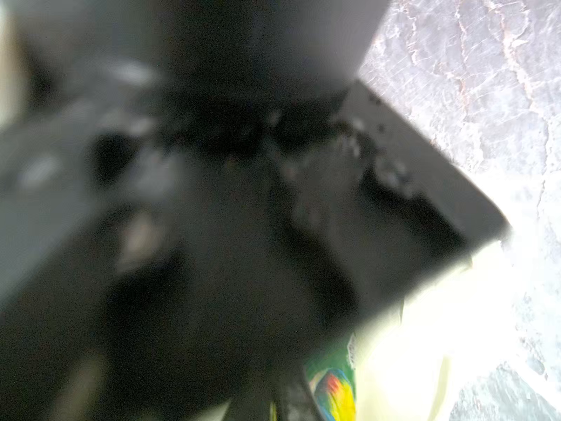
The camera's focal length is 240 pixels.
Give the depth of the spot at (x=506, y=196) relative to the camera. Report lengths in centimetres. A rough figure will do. I'd estimate 19 cm.
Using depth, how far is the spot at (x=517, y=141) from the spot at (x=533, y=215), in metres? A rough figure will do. That's roughly 0.05 m.
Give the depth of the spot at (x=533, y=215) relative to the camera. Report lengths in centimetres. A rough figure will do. The camera is 18 cm from the spot at (x=533, y=215).
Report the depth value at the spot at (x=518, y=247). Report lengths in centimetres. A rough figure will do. Roughly 19 cm from the viewpoint.
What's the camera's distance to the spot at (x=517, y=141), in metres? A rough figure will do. I'd say 0.19 m.
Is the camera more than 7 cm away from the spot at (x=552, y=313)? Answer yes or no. Yes
